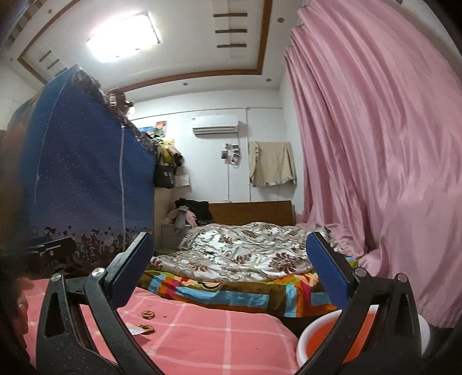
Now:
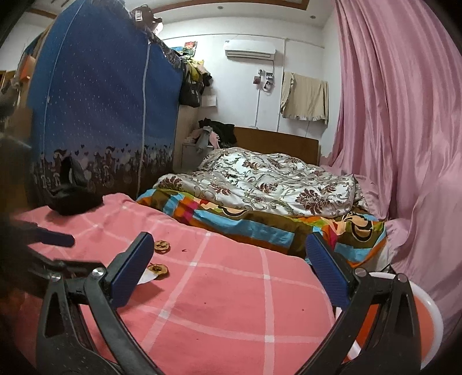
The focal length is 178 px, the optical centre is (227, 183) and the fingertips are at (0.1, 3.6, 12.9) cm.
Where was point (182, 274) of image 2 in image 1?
[164, 331]
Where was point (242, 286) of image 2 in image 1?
[208, 336]
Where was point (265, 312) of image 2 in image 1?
[224, 351]
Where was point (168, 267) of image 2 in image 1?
[153, 327]
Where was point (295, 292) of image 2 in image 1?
[251, 337]
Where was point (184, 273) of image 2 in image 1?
[165, 330]
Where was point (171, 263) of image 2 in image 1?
[155, 325]
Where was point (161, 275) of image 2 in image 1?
[148, 331]
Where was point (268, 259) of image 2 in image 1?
[232, 318]
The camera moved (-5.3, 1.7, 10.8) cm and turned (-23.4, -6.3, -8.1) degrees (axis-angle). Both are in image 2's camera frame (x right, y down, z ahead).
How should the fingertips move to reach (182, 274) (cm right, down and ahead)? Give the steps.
Same point in image 1: (164, 331)
Lens distortion: too large to triangulate
Estimated depth ~ 20.9 cm
Right of the camera ~ -6.0 cm
Down from the camera ~ 12.1 cm
Offset = (right, down, depth) - fingertips = (-6.0, 12.1, 20.9) - (0.1, 3.6, 12.9) = (-6.1, 8.5, 8.0) cm
Between the fingers? no
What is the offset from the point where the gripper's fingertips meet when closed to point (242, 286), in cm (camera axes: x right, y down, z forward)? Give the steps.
Same point in image 1: (208, 336)
Lens distortion: too large to triangulate
Estimated depth ~ 20.1 cm
Right of the camera ~ 2.0 cm
Down from the camera ~ 13.3 cm
Offset = (right, down, depth) - fingertips = (2.0, 13.3, 20.1) - (0.1, 3.6, 12.9) = (1.9, 9.7, 7.2) cm
Between the fingers? no
